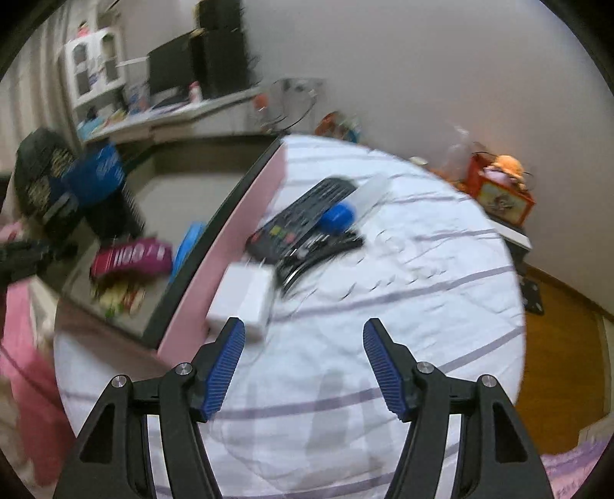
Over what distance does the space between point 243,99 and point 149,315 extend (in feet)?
3.829

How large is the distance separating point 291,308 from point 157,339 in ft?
0.323

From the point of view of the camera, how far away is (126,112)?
4.247 ft

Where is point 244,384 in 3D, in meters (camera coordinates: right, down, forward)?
(-0.037, 0.077, 0.134)

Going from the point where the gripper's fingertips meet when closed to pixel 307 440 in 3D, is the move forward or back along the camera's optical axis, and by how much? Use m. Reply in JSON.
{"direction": "back", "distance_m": 0.022}

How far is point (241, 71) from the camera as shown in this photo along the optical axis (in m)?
0.870

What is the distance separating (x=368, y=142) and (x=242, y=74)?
0.736 metres

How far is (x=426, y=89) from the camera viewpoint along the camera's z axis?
2.336ft

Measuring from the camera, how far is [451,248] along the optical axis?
0.690 feet

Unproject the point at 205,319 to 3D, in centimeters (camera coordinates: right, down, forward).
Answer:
(-6.6, 3.8, 14.7)

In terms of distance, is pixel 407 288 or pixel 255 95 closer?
pixel 407 288

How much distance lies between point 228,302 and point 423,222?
0.705 ft

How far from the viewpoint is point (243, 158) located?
0.292m

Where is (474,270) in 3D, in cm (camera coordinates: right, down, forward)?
(16.9, 0.8, 18.9)

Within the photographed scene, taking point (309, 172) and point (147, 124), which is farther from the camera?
point (147, 124)

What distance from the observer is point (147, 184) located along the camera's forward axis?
311 millimetres

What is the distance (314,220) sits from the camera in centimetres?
22.6

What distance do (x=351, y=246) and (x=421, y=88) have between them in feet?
3.344

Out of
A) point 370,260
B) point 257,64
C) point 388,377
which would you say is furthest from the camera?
point 257,64

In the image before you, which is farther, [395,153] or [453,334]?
[395,153]

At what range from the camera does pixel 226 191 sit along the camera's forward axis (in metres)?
0.277

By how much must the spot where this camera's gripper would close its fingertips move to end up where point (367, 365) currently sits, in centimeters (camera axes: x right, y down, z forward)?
(4.1, 3.0, 1.0)

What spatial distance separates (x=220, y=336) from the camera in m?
0.095

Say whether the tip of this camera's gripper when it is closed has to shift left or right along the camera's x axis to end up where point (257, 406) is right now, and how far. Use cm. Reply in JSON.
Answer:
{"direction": "left", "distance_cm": 2.9}

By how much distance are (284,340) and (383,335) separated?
3.15 inches

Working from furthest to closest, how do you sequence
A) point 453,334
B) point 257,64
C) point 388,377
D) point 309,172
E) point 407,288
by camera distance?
point 257,64 > point 309,172 > point 407,288 > point 453,334 > point 388,377

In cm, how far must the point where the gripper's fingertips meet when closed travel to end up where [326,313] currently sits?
4.3
